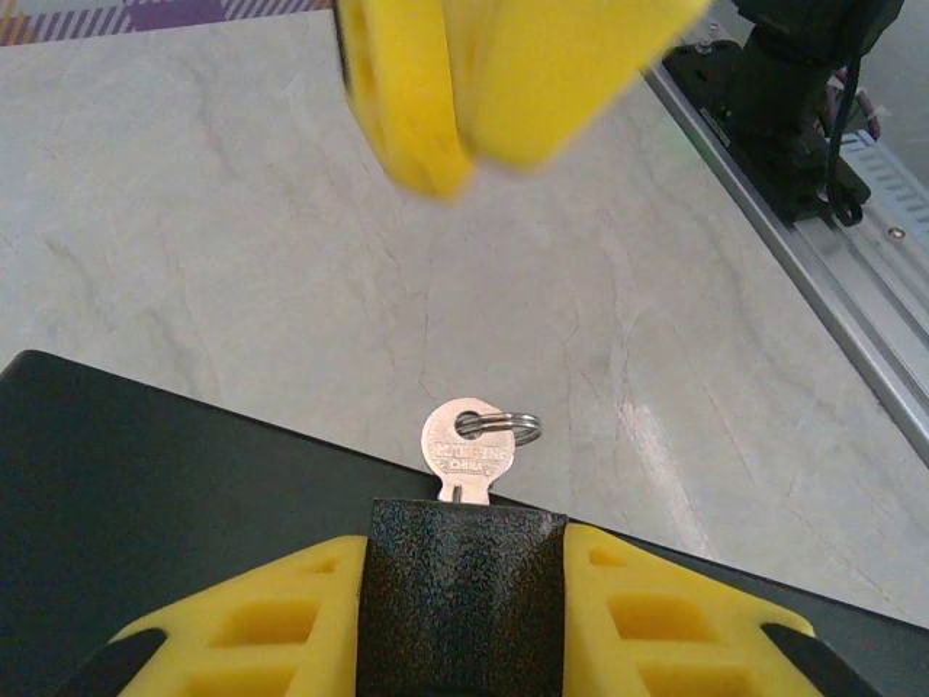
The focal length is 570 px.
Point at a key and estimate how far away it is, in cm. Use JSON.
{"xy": [469, 465], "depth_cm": 9.9}
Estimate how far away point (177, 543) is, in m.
0.11
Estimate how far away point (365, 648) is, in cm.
7.8
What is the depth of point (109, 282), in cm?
35.2
